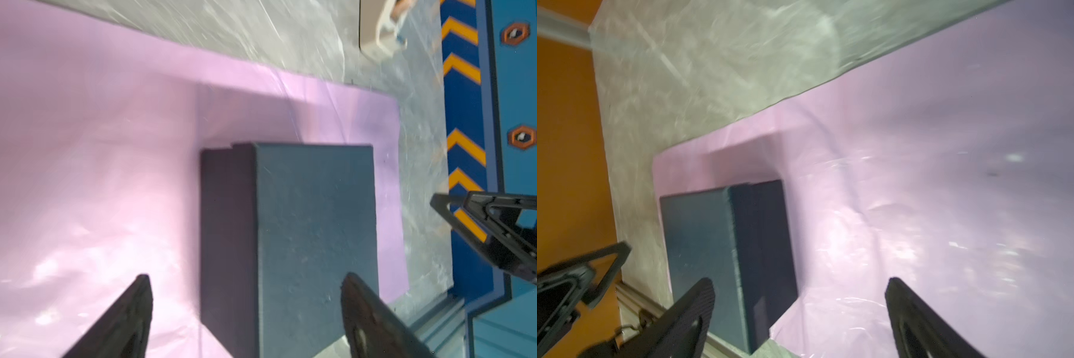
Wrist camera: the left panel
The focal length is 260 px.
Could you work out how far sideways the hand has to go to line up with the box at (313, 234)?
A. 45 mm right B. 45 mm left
A.
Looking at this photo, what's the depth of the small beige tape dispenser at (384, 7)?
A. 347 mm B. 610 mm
A.
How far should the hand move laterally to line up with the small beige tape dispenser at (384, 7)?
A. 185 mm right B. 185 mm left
A.
